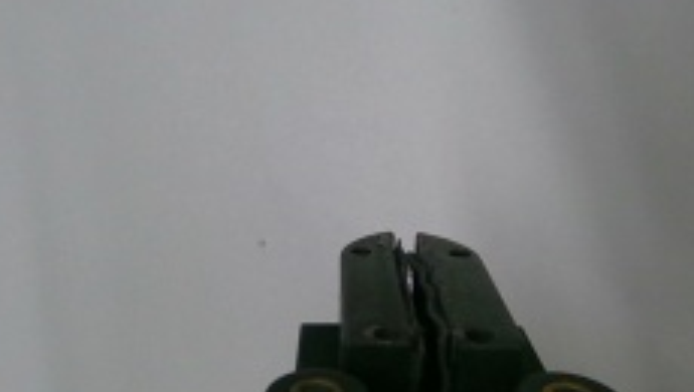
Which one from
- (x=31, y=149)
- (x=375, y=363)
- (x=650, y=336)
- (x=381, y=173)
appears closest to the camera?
(x=375, y=363)

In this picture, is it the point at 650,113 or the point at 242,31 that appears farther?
the point at 242,31

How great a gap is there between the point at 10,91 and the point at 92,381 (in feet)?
0.30

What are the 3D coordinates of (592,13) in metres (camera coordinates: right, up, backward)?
(0.061, 0.045, -0.166)

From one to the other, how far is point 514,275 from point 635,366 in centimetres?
3.2

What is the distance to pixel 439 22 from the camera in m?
0.17

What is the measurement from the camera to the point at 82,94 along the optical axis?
0.620 ft

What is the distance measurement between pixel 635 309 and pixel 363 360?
9.5cm

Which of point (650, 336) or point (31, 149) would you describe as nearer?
point (650, 336)

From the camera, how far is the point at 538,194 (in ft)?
0.51

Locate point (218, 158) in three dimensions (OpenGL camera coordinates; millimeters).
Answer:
(-34, 10, -175)

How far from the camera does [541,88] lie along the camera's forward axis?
16.3 centimetres

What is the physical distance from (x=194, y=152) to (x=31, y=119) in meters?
0.05

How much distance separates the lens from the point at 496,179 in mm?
160

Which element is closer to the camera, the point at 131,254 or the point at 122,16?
the point at 131,254

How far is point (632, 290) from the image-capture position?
5.79 inches

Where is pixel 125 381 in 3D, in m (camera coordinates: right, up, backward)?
(-0.057, -0.048, -0.164)

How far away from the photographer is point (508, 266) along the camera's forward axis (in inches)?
6.05

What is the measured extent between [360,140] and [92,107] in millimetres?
79

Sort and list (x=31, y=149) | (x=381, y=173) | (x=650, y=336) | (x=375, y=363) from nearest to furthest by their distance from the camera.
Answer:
(x=375, y=363) < (x=650, y=336) < (x=381, y=173) < (x=31, y=149)

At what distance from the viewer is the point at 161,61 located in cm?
18.7

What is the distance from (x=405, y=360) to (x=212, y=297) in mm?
100

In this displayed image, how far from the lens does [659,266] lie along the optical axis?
0.483 feet
